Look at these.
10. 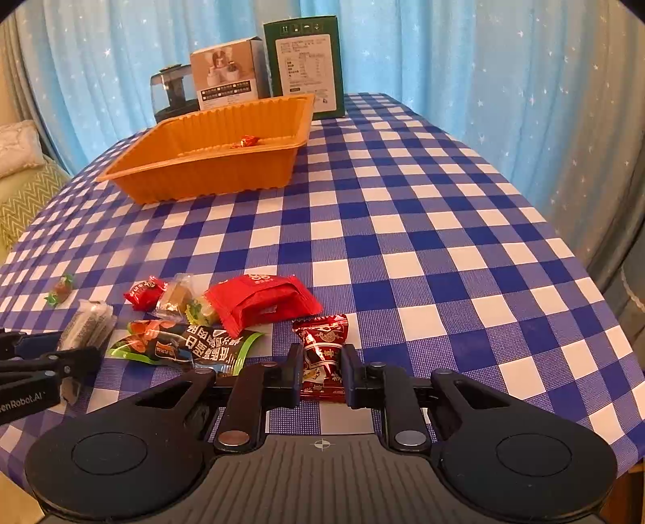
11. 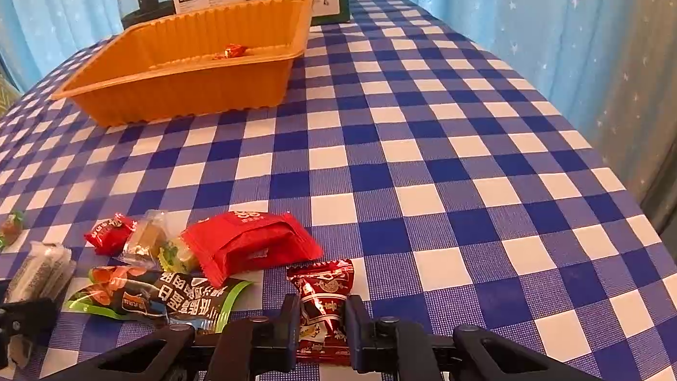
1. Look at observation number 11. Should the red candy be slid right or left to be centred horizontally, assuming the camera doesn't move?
Right
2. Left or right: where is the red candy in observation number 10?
Left
